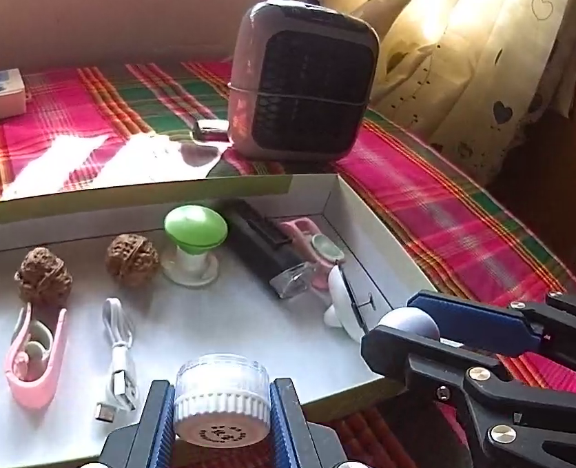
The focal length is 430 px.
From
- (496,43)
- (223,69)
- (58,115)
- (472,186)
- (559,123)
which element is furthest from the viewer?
(559,123)

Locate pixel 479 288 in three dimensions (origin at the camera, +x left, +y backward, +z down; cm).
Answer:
(-15.0, -30.6, 3.8)

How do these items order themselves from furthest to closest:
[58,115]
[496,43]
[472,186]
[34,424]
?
[496,43]
[472,186]
[58,115]
[34,424]

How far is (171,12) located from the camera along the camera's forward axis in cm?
49.9

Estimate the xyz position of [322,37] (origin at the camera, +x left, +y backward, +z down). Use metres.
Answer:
(-0.030, -0.295, -0.147)

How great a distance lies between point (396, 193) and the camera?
0.379m

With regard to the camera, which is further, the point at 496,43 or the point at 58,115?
the point at 496,43

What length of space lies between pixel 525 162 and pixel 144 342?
1.020 m

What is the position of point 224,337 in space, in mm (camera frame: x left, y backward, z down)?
(31, -204, 51)

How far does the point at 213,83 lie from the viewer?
48.3 cm

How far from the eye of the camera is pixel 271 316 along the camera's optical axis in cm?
22.3

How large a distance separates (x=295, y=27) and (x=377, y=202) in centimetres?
15.4

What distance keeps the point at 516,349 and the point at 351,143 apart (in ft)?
0.811

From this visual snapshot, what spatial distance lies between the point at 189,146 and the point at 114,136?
0.065 metres

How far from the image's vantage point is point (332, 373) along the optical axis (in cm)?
20.6

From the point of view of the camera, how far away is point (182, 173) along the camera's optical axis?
0.309 m

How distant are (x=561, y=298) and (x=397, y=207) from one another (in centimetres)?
20.7

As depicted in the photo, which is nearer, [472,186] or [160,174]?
[160,174]

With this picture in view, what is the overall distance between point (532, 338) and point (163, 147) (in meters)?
0.289

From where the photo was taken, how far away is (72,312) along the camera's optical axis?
187 millimetres

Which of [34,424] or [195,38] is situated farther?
[195,38]

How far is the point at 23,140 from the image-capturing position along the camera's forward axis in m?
0.293

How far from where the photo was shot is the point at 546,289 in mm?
342
